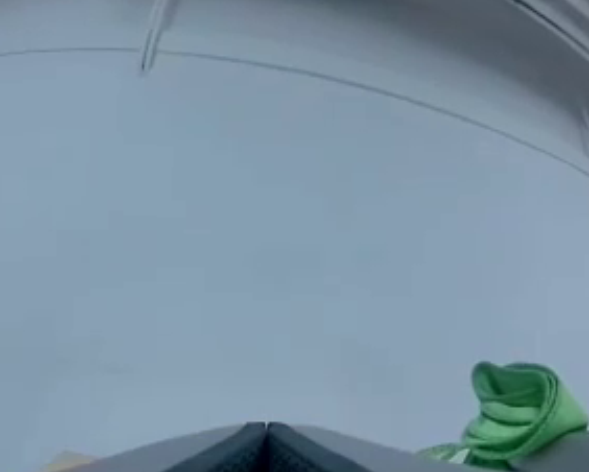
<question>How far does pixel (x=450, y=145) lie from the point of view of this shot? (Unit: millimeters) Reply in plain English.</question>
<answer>Pixel (x=450, y=145) appears at a camera distance of 1311 mm.</answer>
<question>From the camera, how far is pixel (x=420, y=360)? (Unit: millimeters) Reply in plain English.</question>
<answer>Pixel (x=420, y=360) sits 981 mm from the camera.</answer>
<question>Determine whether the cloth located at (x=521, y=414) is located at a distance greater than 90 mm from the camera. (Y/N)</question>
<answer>Y.</answer>
